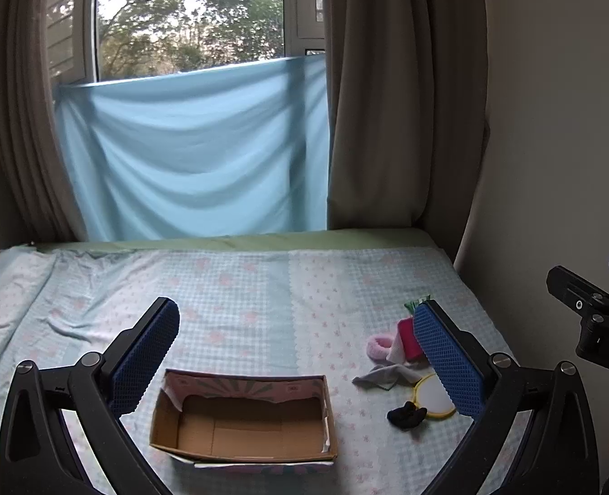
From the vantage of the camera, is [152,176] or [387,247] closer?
[387,247]

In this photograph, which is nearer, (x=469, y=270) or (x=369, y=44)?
(x=369, y=44)

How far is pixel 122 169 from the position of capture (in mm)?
1030

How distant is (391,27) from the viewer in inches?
23.72

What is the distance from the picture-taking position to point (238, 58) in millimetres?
866

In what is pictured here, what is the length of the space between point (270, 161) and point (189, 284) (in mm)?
590

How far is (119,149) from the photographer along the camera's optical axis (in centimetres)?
97.6

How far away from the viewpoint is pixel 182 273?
2.776 feet

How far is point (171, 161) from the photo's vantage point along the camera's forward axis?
3.419 feet

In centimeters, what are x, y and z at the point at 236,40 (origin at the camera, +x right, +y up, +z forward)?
(-25.9, 78.3, 82.1)

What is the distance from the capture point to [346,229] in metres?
1.06

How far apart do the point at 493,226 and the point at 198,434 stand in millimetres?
1060

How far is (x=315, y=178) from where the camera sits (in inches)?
45.07

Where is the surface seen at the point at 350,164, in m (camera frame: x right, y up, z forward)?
(0.156, 0.279, 0.908)

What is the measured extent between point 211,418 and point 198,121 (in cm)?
101.0

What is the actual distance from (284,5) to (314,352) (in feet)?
3.77

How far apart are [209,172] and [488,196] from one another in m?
1.10

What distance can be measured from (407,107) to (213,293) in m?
0.82

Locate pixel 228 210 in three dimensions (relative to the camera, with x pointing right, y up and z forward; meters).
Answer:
(-0.338, 0.163, 1.203)

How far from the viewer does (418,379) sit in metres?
0.54

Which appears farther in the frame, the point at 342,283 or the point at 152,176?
the point at 152,176

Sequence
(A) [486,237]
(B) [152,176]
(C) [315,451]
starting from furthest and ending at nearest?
1. (B) [152,176]
2. (A) [486,237]
3. (C) [315,451]

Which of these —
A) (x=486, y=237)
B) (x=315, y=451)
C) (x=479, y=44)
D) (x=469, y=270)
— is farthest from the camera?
(x=469, y=270)
